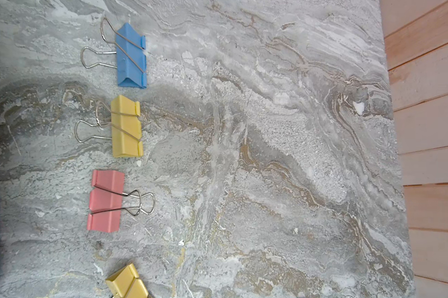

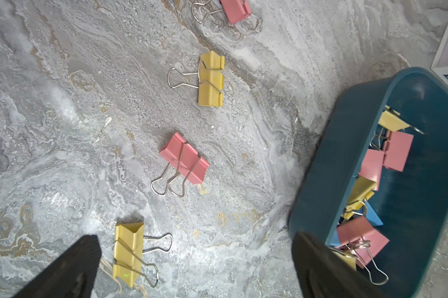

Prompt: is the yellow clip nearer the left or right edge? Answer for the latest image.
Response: Left.

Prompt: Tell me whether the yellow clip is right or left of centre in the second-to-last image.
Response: Left.

